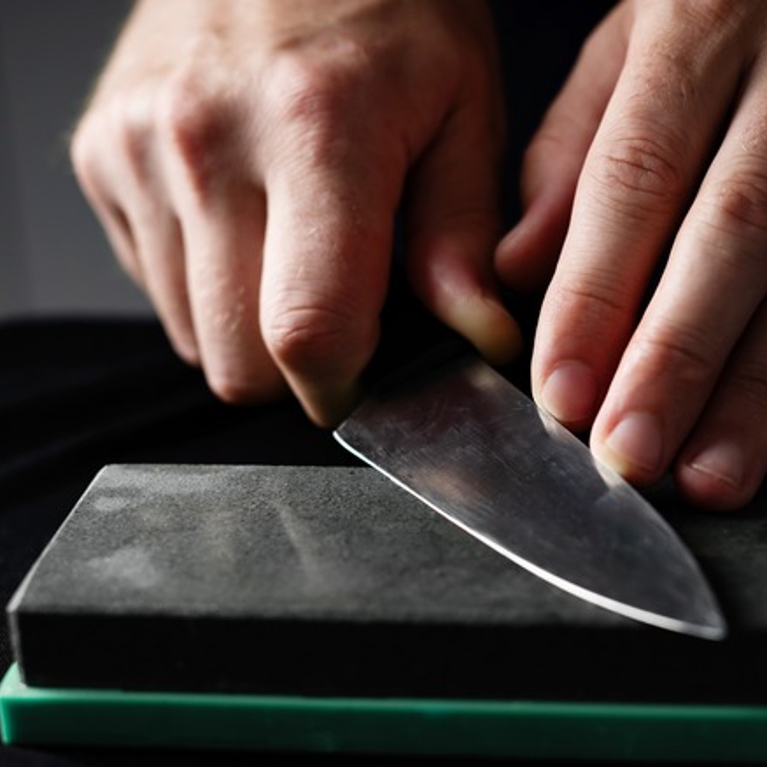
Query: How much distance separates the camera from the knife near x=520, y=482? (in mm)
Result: 414 millimeters.
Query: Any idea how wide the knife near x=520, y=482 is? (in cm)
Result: 2.7 centimeters.
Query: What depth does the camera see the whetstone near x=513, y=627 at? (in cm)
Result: 36.8 centimeters.
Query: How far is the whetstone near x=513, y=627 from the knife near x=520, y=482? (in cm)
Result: 5.1 centimeters.
